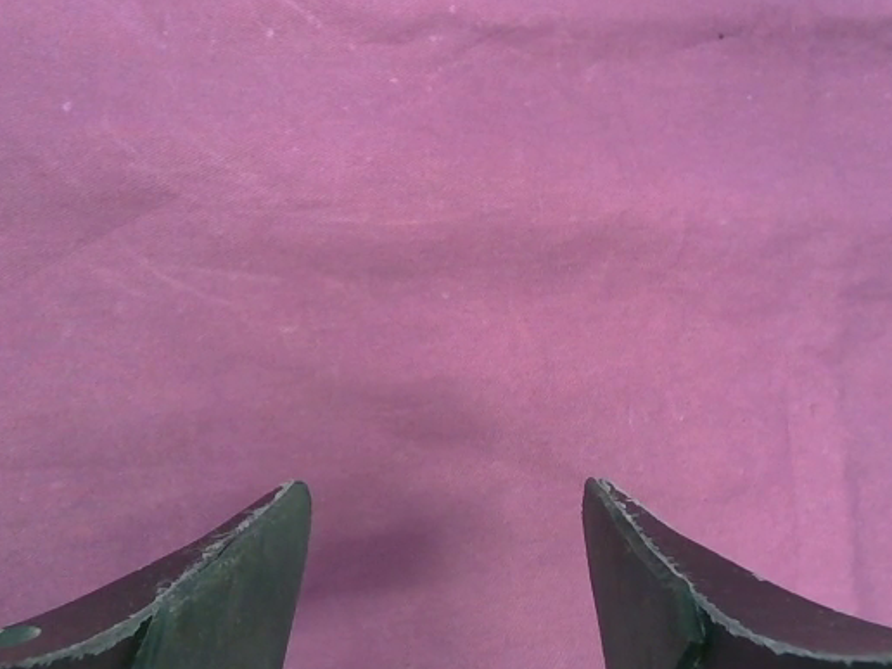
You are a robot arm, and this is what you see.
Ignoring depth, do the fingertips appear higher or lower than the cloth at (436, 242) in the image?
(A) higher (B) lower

(B) lower

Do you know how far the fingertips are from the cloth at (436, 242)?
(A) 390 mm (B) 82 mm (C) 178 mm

(B) 82 mm

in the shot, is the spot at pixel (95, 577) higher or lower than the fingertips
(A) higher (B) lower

(B) lower

